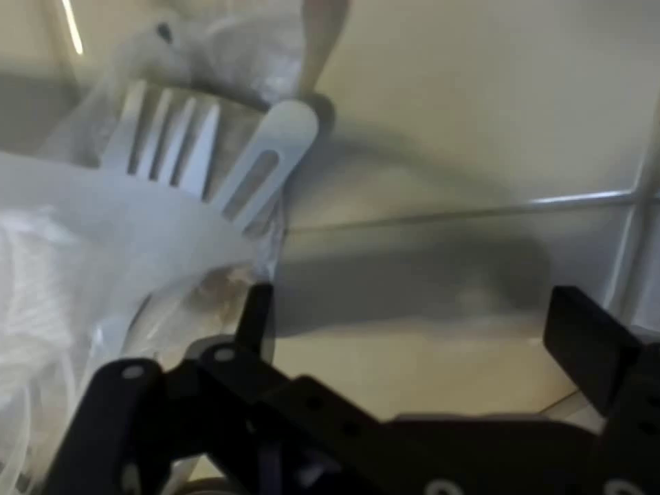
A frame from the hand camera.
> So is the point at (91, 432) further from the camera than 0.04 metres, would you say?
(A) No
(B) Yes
(B) Yes
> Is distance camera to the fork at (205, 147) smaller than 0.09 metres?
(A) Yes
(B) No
(B) No
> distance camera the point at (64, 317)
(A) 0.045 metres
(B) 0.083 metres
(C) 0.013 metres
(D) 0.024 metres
(B) 0.083 metres
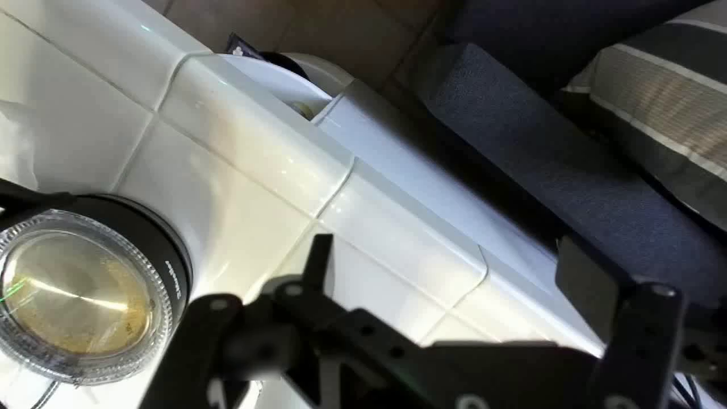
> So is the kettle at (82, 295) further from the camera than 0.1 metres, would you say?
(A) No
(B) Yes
(B) Yes
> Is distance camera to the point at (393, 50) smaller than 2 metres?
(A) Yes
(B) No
(A) Yes
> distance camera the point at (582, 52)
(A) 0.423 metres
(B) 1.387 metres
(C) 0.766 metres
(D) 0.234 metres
(C) 0.766 metres
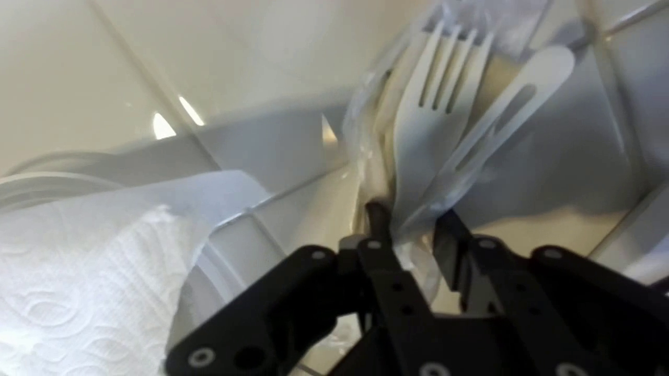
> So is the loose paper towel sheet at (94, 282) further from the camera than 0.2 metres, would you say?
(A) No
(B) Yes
(A) No
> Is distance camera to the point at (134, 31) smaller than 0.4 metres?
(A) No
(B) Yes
(B) Yes
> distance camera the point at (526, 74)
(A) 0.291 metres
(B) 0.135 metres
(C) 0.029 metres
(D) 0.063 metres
(B) 0.135 metres
